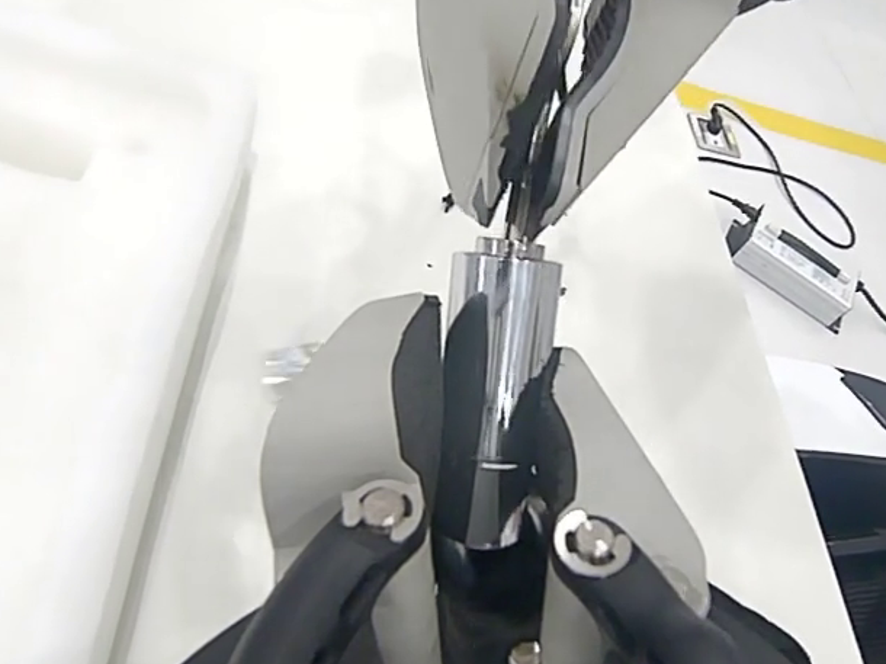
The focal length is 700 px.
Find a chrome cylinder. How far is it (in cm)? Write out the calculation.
Pixel: (504, 285)
Edge pixels: (483, 547), (509, 241)
Span in the image = sqrt((509 - 483)**2 + (547 - 241)**2) = 307 px
Real span ~ 5.0 cm
Distance from the camera = focal length * real span / span in the image = 700 * 5.0 / 307 = 11.4 cm
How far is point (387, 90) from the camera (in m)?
0.387
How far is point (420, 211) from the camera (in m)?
0.347
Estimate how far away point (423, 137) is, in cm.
37.7
